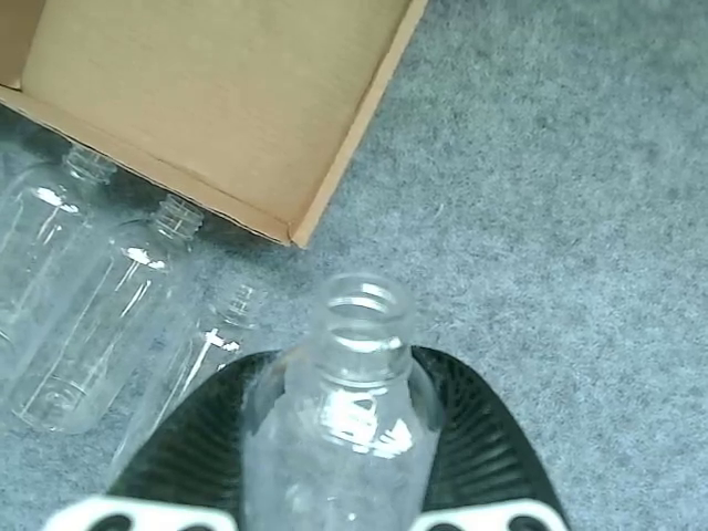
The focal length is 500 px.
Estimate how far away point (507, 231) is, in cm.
24.4
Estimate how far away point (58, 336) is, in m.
0.243
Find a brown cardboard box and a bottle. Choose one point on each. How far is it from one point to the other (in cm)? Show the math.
Brown cardboard box: pixel (237, 102), depth ≈ 22.9 cm
Bottle: pixel (96, 340), depth ≈ 24.4 cm
Offset in the image plane ≈ 13.3 cm
Depth offset = 24.4 − 22.9 = 1.5 cm
Straight-line distance = √(offset in the image plane² + depth offset²) = √(13.3² + 1.5²) = 13.4 cm
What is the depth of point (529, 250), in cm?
24.6
